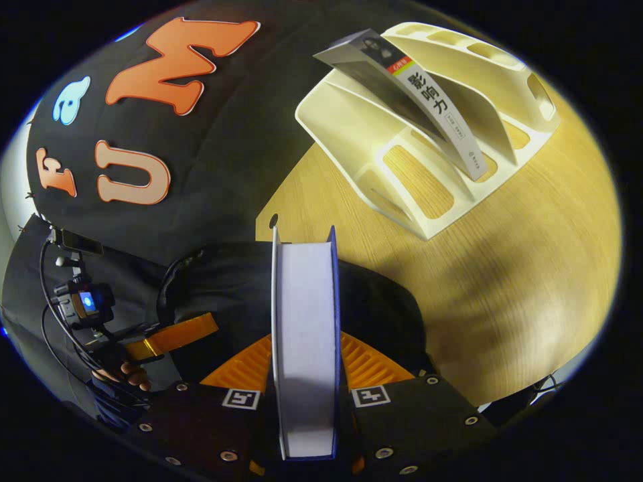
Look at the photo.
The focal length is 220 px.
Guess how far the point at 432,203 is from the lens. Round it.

~0.27 m.

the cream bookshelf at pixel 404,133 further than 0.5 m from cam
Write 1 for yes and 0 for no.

0

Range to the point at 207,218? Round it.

~0.74 m.

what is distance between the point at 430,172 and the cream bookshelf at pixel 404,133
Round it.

~0.12 m.

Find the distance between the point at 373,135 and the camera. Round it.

~0.35 m.

